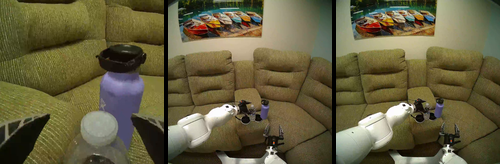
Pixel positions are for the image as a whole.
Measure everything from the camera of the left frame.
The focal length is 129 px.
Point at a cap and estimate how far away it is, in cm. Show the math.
Pixel: (99, 127)
Edge pixels: (80, 128), (118, 129)
Size in pixels = sqrt((118 - 80)^2 + (129 - 128)^2) = 38 px
Real size: about 2.7 cm
Depth = focal length * real size / size in pixels = 129 * 2.7 / 38 = 9.2 cm
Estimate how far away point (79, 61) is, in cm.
63.2
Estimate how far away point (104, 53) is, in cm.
18.4
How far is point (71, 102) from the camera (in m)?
0.523
